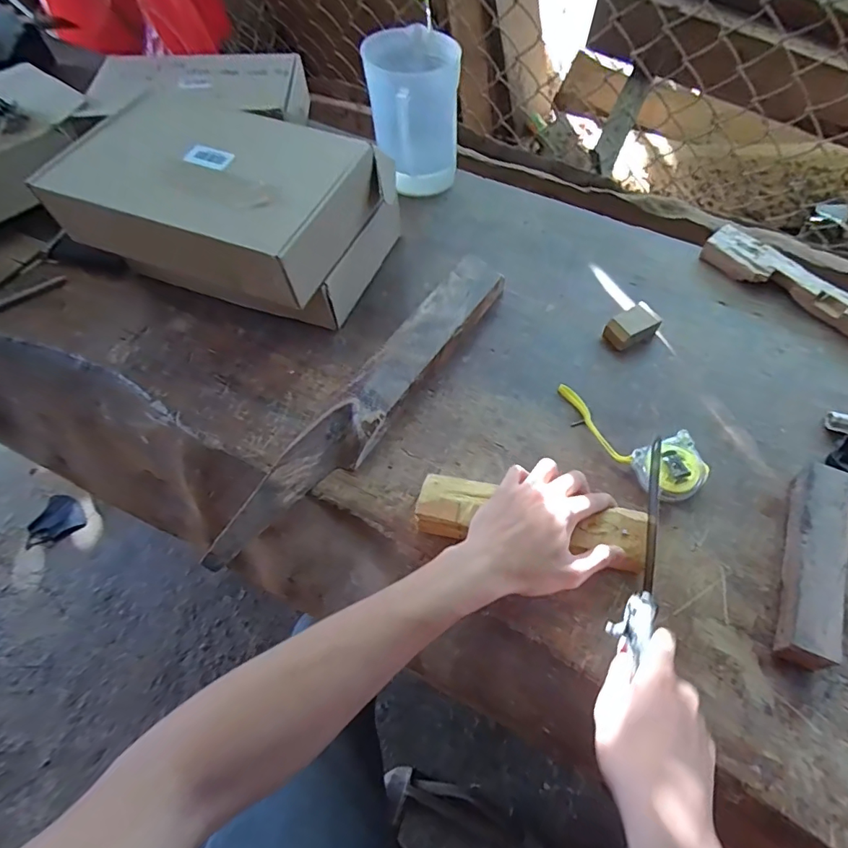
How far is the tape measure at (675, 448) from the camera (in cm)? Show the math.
Opposite edges: (562, 383), (680, 502)
Real size ≈ 18.7 cm
Size in pixels = √((680 - 562)² + (502 - 383)²) = 168 px
Focal length ≈ 480 px
Distance = focal length × real size / size in pixels = 480 × 18.7 / 168 = 53.4 cm
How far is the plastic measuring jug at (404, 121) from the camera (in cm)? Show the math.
Opposite edges: (406, 26), (437, 195)
Real size ≈ 24.9 cm
Size in pixels = √((437 - 406)² + (195 - 26)²) = 172 px
Distance = focal length × real size / size in pixels = 480 × 24.9 / 172 = 69.5 cm
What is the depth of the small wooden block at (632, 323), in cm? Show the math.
Opposite edges: (606, 343), (658, 315)
Real size ≈ 7.5 cm
Size in pixels = √((658 - 606)² + (343 - 315)²) = 59 px
Distance = focal length × real size / size in pixels = 480 × 7.5 / 59 = 61.0 cm
